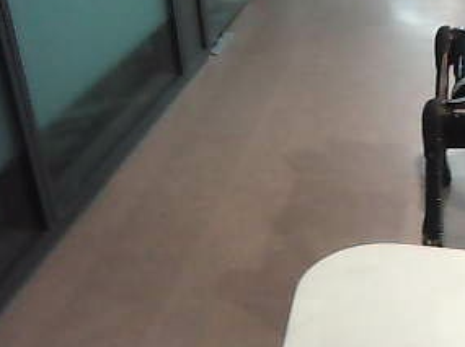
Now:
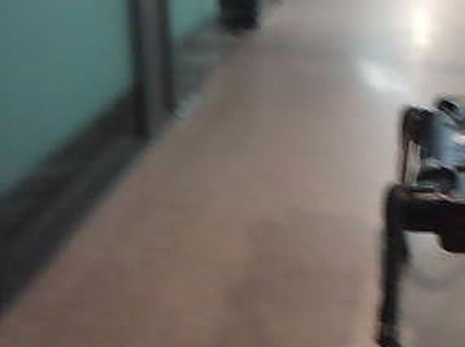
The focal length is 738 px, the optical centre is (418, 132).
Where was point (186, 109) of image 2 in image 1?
[221, 46]
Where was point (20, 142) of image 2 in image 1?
[60, 77]
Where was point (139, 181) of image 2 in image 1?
[179, 117]
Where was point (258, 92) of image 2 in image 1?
[291, 28]
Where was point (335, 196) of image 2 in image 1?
[374, 126]
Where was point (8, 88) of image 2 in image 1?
[44, 22]
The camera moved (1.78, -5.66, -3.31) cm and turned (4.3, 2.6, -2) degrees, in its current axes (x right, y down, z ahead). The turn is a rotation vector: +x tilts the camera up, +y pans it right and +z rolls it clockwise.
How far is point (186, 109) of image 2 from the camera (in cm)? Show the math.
Match in image 1: (221, 46)
Lens distortion: small
With the camera's turn undone = (221, 46) rotated by (-4.3, -2.6, 2) degrees = (188, 94)
Disparity in y = 94 − 109 = -15 px
Pixels from centre = 94 − 132 = -38 px
Depth = (focal length × move down − pixels from centre × move ahead) / disparity = (738 × (-5.66) − (-38) × (-3.31)) / (-15) = (-4177.08 − 125.78) / (-15) = -4302.86 / (-15) = 286.9 cm
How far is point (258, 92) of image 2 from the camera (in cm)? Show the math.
Match in image 1: (291, 28)
Lens distortion: small
With the camera's turn undone = (291, 28) rotated by (-4.3, -2.6, 2) degrees = (260, 78)
Disparity in y = 78 − 92 = -14 px
Pixels from centre = 78 − 132 = -54 px
Depth = (focal length × move down − pixels from centre × move ahead) / disparity = (738 × (-5.66) − (-54) × (-3.31)) / (-14) = (-4177.08 − 178.74) / (-14) = -4355.82 / (-14) = 311.1 cm
